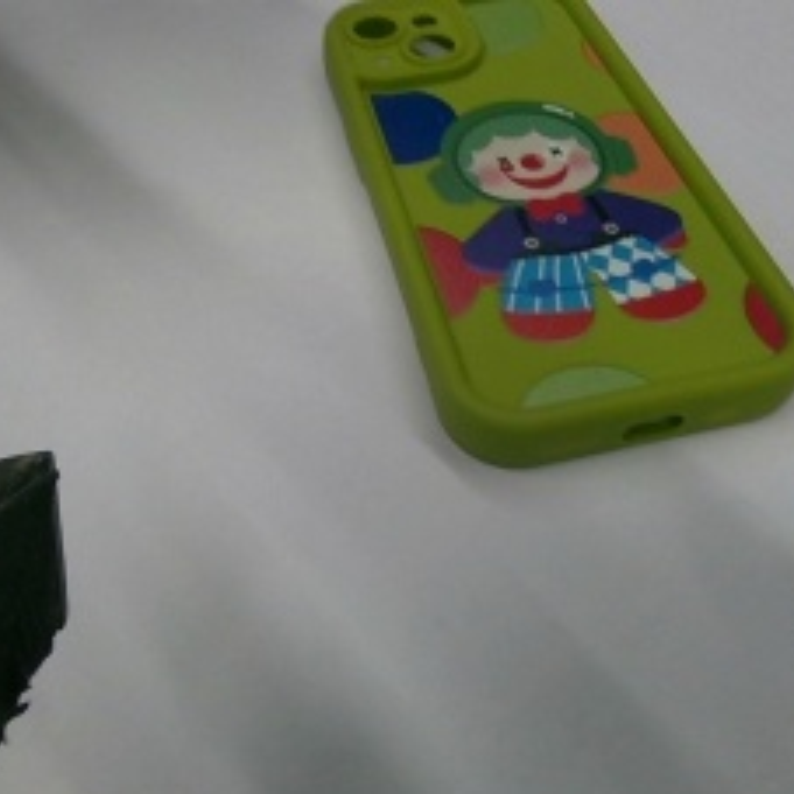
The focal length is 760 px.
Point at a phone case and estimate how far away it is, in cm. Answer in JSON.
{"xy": [610, 316], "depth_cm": 15.2}
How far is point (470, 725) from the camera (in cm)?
12.1
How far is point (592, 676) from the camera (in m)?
0.12
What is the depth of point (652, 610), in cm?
12.9
